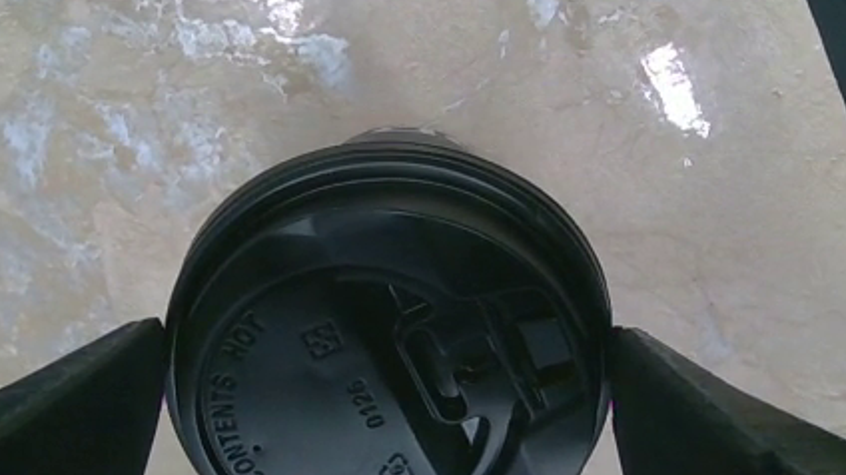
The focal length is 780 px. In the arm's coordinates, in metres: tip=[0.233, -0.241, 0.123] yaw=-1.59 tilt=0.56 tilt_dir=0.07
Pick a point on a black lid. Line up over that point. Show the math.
Black lid: pixel (390, 314)
Where the gripper would land: (384, 344)
Error right in the picture ~ 0.002 m
Error up in the picture ~ 0.009 m
Picture right, in the arm's axes = (cos(yaw), sin(yaw)) = (cos(-1.59), sin(-1.59)) = (-0.019, -1.000)
Picture up, in the arm's axes = (-sin(yaw), cos(yaw)) = (1.000, -0.019)
Move = error right * picture right + error up * picture up = 0.002 * (-0.019, -1.000) + 0.009 * (1.000, -0.019) = (0.009, -0.002) m
Target = tip + move = (0.233, -0.241) + (0.009, -0.002) = (0.242, -0.243) m
Length of the move = sqrt(0.009**2 + (-0.002)**2) = 0.009 m
Lined up before the move (within 0.02 m)? 0.009 < 0.02, so yes
